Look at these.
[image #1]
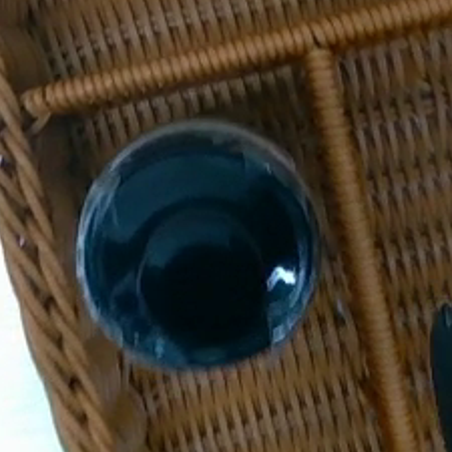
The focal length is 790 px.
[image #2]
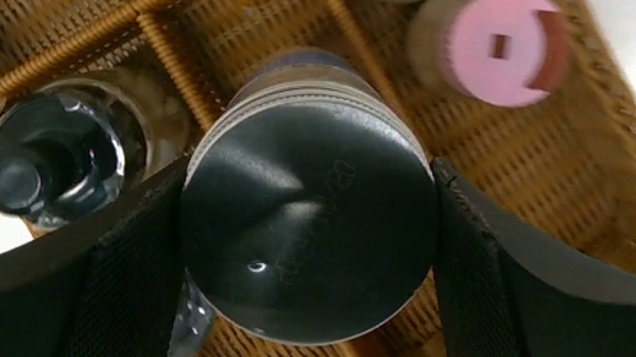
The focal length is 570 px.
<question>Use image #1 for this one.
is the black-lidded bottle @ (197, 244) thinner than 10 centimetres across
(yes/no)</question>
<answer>yes</answer>
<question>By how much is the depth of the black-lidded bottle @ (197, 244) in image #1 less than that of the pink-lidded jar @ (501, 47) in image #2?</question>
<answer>5.1 centimetres</answer>
